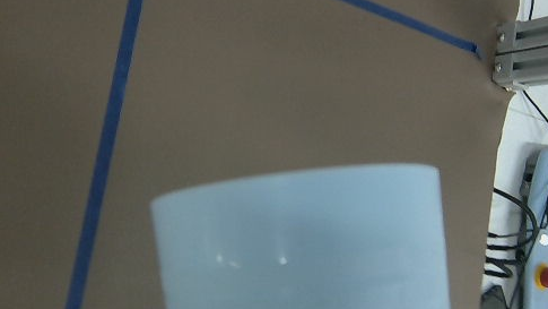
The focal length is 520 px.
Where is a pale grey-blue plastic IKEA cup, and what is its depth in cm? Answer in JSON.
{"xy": [306, 277], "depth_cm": 10.9}
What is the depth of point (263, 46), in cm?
41.4
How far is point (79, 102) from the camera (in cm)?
34.4
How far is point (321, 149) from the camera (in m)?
0.440
